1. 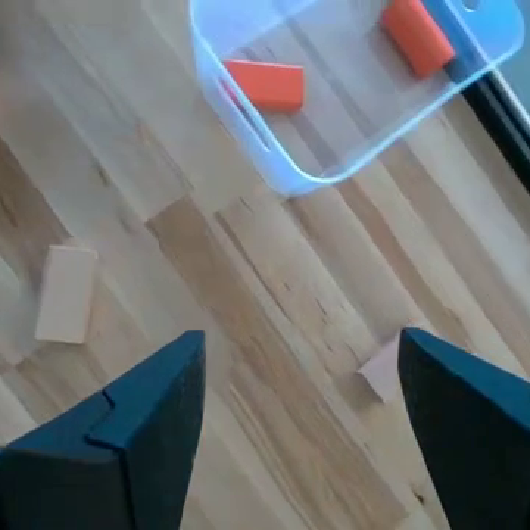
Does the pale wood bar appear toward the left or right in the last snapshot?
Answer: left
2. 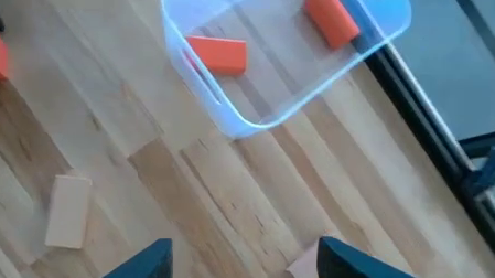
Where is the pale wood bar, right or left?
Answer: left
